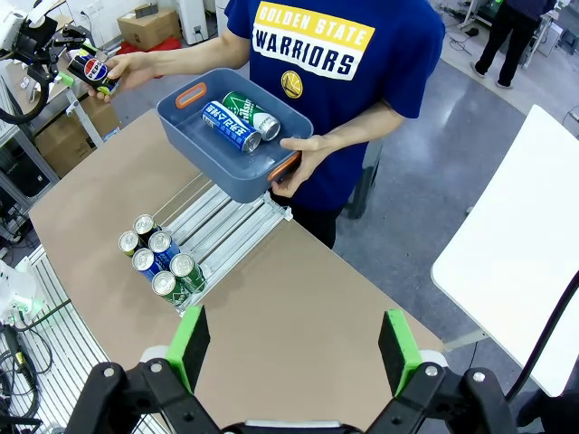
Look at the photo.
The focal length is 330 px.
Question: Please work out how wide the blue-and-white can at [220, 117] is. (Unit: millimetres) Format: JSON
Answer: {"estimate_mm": 49}

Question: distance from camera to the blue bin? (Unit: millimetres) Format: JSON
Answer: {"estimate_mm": 641}

